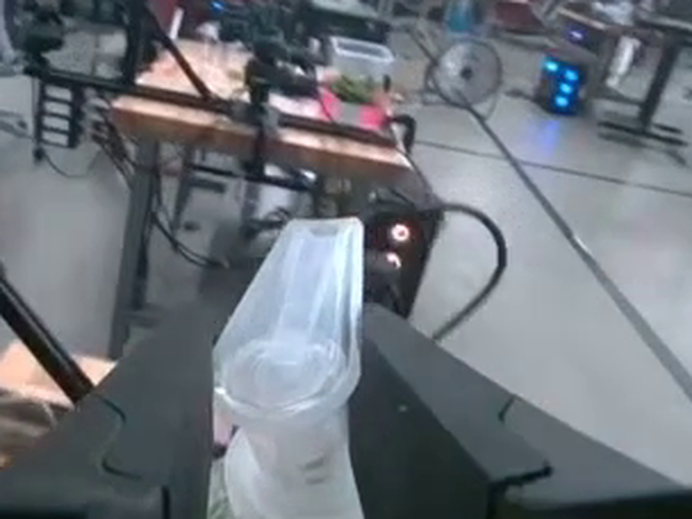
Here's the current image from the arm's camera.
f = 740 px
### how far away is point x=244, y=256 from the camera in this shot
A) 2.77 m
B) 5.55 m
A

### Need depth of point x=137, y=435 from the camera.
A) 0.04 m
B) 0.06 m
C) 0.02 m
B

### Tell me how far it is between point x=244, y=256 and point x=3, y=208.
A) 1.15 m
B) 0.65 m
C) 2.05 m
A

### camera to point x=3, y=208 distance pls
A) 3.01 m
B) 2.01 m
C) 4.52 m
A

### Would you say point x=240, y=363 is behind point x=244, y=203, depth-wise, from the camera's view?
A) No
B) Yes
A

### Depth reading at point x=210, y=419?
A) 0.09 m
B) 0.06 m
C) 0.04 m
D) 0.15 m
A

